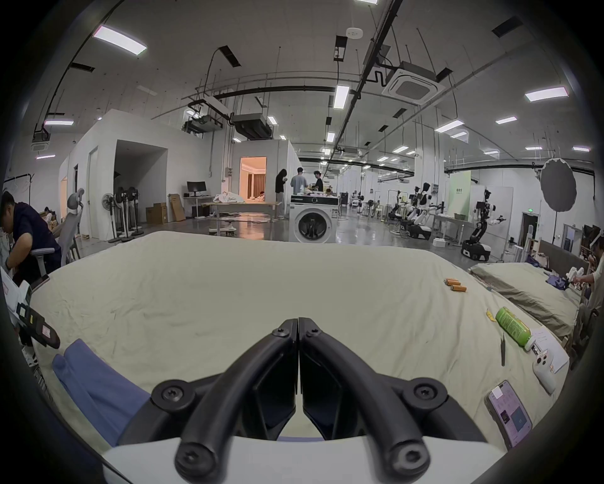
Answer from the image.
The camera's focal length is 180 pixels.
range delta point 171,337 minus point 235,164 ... -6.39m.
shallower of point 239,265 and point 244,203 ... Point 239,265.
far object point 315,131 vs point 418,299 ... Point 315,131.
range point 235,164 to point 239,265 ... 7.28m.
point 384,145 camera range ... 7.26m.
